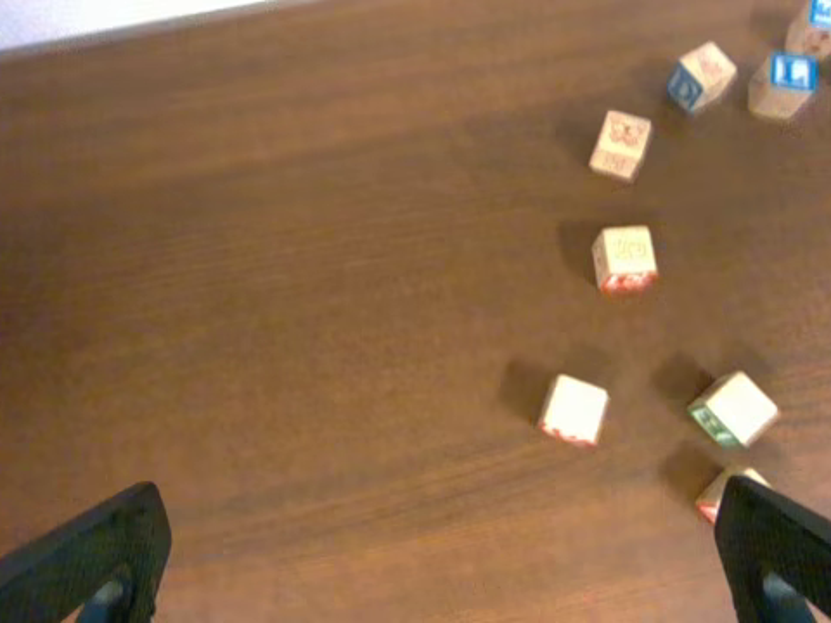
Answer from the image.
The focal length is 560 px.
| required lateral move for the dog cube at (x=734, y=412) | right |
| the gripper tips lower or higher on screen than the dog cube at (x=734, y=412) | lower |
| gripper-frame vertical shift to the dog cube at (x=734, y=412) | down by 12 cm |
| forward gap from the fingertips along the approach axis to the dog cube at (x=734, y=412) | 20 cm |
